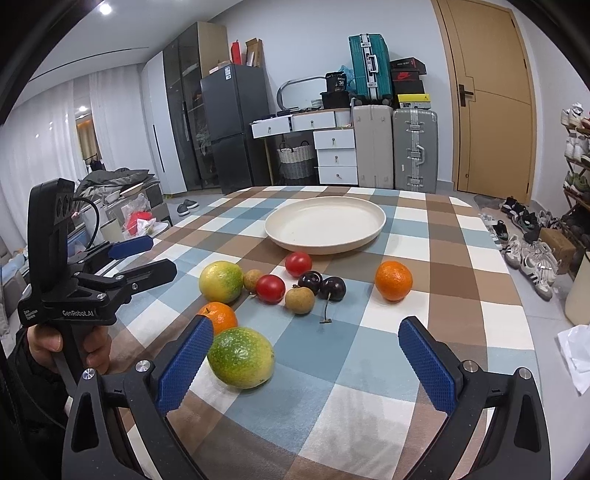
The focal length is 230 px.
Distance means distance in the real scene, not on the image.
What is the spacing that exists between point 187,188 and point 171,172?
0.437 m

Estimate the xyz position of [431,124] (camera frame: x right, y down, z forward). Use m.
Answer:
(0.980, -1.022, 1.356)

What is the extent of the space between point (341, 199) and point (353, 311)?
0.976ft

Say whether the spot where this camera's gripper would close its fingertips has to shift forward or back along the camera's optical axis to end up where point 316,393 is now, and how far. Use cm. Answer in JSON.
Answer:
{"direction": "forward", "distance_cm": 3.5}

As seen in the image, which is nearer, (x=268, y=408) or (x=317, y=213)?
(x=268, y=408)

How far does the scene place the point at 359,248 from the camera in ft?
1.140

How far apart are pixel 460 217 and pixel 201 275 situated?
49.8 centimetres

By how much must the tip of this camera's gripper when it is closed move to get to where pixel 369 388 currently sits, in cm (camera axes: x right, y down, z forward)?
(5.2, 7.4, 3.2)

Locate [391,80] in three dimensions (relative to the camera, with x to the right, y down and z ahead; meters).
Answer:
(0.734, -1.501, 1.410)

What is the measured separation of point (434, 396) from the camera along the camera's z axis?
0.064 m

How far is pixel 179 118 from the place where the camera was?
238.0 centimetres

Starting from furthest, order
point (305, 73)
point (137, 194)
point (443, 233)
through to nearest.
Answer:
point (305, 73) > point (137, 194) > point (443, 233)

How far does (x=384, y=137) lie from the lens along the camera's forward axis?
160.8 centimetres

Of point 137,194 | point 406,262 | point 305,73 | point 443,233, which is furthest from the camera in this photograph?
point 305,73

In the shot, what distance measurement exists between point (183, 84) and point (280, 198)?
9.917 ft

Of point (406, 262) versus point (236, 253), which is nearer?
point (406, 262)

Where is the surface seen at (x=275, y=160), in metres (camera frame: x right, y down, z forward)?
(-0.338, -1.066, 2.357)

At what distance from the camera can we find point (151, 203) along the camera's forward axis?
67.36 inches

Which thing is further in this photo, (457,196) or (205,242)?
(457,196)

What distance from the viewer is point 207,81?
1.810m

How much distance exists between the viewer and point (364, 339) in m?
0.206

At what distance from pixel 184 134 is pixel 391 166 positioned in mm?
2711

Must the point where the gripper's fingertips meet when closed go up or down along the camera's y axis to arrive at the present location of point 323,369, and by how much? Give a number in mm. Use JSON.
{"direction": "down", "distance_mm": 65}

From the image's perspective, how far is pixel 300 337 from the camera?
0.716 feet

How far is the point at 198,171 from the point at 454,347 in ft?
10.929

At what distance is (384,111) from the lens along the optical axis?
1.476 meters

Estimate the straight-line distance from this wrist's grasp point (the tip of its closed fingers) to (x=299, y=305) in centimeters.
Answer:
10.6
